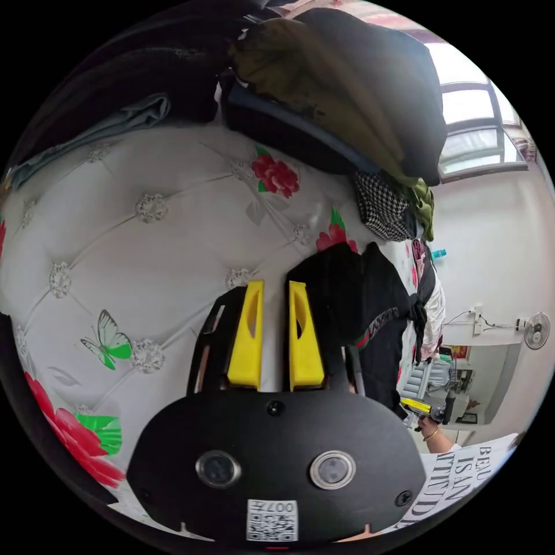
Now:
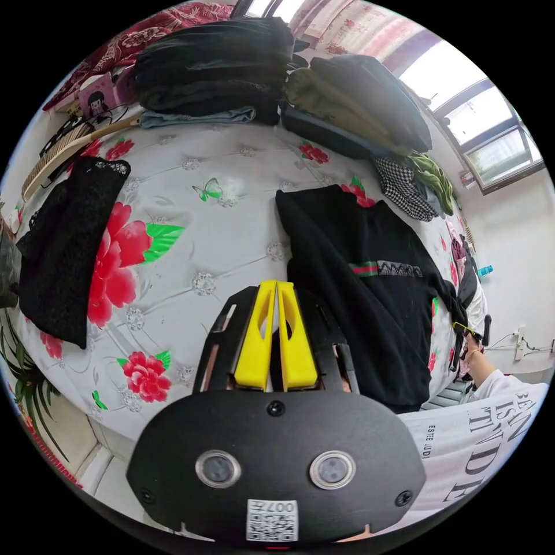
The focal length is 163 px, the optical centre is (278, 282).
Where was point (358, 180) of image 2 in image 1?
[337, 212]
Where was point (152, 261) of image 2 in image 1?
[115, 451]
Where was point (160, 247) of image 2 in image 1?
[110, 439]
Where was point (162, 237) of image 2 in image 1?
[103, 429]
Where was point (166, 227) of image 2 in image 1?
[97, 417]
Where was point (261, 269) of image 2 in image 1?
hidden
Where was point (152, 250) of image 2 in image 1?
[105, 443]
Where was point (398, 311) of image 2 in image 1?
[372, 366]
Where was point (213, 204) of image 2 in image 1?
[129, 371]
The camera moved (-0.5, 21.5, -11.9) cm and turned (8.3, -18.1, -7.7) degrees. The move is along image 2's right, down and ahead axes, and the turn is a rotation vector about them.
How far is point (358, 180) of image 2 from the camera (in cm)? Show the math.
Match in image 1: (337, 212)
Lens distortion: too large to triangulate
Depth: about 38.1 cm
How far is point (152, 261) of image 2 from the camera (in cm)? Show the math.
Match in image 1: (115, 451)
Lens distortion: too large to triangulate
Depth: about 20.3 cm
